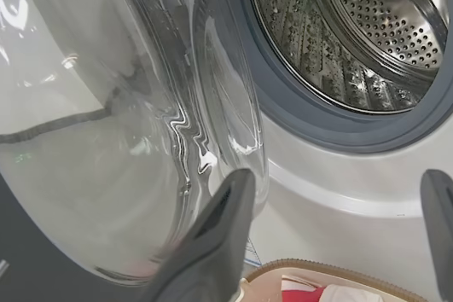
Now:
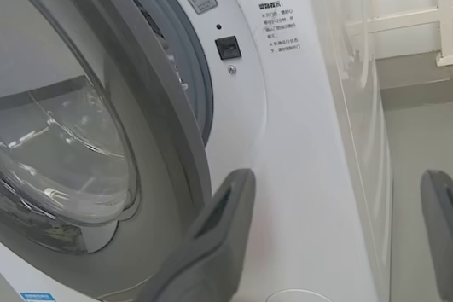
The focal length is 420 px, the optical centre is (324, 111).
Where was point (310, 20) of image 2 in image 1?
out of view
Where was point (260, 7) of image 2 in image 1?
out of view
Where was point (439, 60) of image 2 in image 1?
out of view
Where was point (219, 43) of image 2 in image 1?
out of view
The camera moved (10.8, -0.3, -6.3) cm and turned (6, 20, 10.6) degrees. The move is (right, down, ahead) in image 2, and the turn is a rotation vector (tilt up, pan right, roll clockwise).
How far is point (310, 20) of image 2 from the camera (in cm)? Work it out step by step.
In image 1: out of view, so can't triangulate
Depth ≈ 34.4 cm
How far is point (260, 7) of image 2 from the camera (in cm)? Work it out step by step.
In image 1: out of view, so can't triangulate
Depth ≈ 34.5 cm
